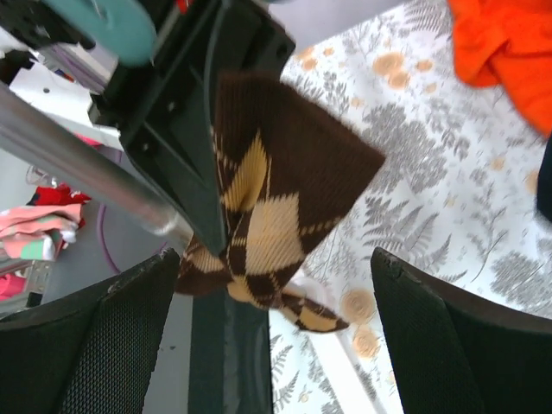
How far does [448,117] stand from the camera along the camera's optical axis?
0.433 m

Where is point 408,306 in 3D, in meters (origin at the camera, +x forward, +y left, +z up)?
(0.106, -0.042, -0.031)

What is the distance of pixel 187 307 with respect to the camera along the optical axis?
0.494 metres

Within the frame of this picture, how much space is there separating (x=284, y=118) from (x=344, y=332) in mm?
321

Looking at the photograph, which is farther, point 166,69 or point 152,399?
point 152,399

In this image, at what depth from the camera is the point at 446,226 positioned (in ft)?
1.240

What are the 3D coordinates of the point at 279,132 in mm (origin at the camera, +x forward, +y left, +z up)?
(121, -1, 26)

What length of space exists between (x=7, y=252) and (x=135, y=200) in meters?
0.669

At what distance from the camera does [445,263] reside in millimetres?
362

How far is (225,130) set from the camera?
0.124 metres

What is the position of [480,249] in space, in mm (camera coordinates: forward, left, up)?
(352, -215, -44)

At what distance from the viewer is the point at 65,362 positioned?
0.230ft

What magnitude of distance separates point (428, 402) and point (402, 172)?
37.2 centimetres

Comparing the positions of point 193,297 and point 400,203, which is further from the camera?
point 193,297

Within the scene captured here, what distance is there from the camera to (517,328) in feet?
0.209

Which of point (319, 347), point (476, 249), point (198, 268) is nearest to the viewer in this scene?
point (198, 268)

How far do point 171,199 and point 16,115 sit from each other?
0.075m

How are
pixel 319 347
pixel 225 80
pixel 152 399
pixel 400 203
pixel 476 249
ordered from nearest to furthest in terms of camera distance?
pixel 225 80, pixel 476 249, pixel 319 347, pixel 400 203, pixel 152 399

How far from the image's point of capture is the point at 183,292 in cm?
21.7

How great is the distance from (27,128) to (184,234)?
0.099 meters

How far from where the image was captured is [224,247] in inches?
6.74

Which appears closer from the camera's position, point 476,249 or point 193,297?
point 476,249

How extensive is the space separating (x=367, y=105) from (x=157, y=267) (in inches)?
17.79
